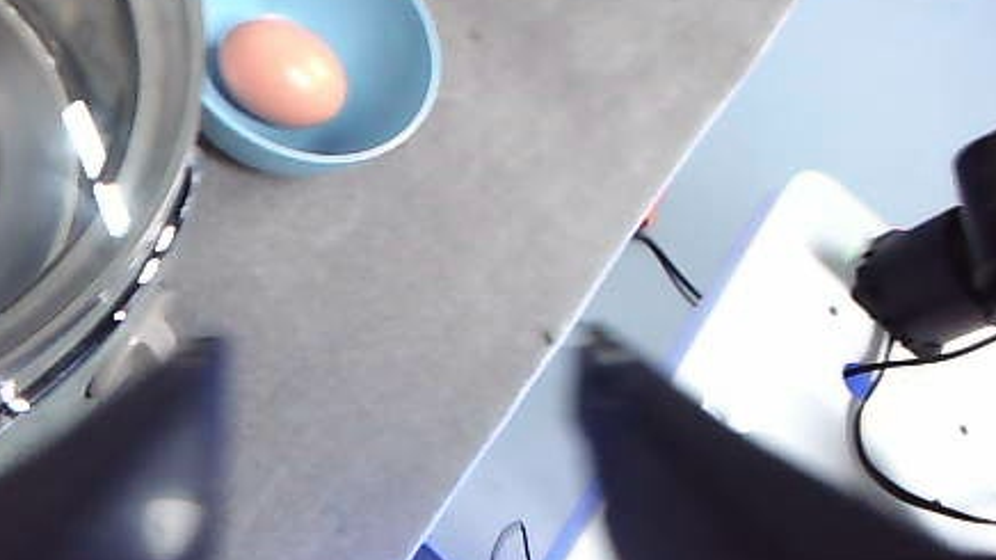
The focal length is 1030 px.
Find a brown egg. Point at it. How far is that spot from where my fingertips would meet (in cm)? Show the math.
Where the fingertips would meet: at (400, 359), depth ~ 13.3 cm
Brown egg: at (282, 74), depth ~ 44.4 cm
Forward = object depth - fingertip depth = 44.4 - 13.3 = 31.1 cm
Right of the fingertips ~ -5.1 cm
Down from the fingertips ~ -5.9 cm
Distance = sqrt(forward**2 + right**2 + down**2) = sqrt(31.1**2 + (-5.1)**2 + (-5.9)**2) = 32.1 cm
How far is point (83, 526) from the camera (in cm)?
8.5
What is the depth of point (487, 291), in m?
0.475
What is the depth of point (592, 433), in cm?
12.0
